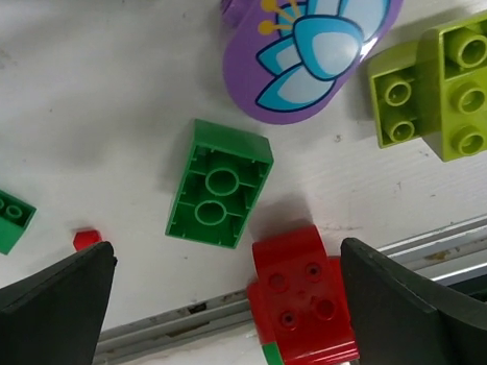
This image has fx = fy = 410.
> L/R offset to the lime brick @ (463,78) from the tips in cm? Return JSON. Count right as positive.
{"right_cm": 7.4}
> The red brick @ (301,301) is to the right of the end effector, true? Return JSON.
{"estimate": true}
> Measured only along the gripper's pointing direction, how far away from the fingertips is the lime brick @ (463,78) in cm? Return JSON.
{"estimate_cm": 2.7}
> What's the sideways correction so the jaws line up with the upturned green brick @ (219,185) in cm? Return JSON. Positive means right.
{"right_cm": -0.3}
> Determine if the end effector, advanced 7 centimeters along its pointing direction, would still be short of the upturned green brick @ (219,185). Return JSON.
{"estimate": false}
